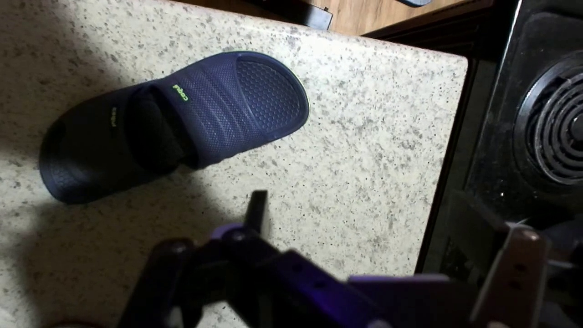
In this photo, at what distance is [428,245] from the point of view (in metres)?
0.52

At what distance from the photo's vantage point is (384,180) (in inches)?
18.67

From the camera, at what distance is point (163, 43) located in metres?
0.39

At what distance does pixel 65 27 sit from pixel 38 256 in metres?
0.29

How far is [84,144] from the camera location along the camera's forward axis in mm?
355

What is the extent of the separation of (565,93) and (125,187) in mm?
545

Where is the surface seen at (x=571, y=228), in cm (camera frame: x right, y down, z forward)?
(37.0, 8.5, 44.7)

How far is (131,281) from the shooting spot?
461 mm

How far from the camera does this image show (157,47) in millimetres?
390

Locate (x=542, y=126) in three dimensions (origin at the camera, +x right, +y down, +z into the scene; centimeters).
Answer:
(31.8, -4.8, 42.8)

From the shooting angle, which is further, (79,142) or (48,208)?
(48,208)

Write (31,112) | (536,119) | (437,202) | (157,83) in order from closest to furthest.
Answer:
(157,83) < (31,112) < (536,119) < (437,202)

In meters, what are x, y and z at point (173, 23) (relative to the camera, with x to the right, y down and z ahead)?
(-0.139, -0.162, 0.386)

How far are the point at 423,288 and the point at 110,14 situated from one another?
0.42 metres

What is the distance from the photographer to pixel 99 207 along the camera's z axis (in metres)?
0.43

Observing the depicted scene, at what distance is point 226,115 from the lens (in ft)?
1.13

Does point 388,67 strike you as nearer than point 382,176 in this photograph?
Yes

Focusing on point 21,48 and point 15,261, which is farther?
point 15,261

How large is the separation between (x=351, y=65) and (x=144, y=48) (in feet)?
0.82

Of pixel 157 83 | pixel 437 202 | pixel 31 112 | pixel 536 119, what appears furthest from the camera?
pixel 437 202

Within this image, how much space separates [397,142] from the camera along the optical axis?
461 millimetres

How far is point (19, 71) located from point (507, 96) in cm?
57.5

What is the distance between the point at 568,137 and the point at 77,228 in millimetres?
649
